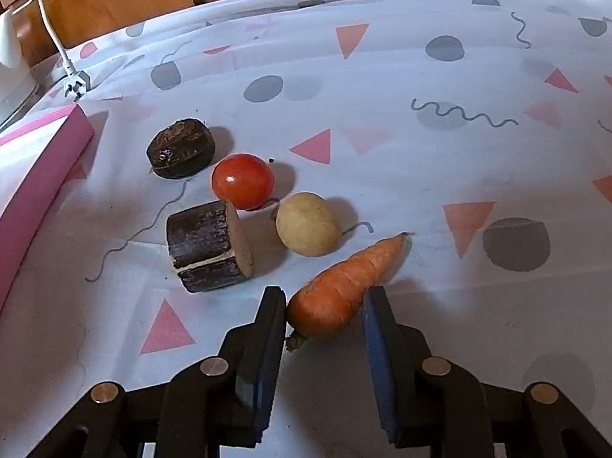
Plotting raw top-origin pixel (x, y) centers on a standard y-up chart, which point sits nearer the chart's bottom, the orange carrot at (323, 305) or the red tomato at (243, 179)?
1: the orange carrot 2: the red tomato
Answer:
2
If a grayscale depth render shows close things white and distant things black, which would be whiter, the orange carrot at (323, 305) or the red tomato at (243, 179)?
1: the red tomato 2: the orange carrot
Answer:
2
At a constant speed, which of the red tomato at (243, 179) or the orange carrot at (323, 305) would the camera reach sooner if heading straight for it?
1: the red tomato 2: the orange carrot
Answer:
2
